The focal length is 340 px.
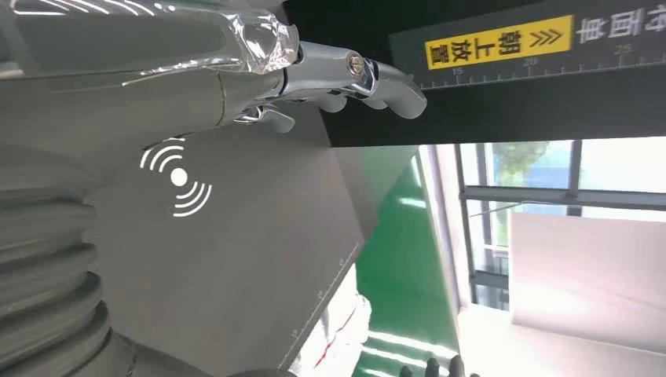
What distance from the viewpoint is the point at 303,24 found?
0.967ft

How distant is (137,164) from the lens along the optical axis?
195 mm

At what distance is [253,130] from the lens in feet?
0.907

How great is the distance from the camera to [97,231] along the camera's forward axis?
0.175 meters
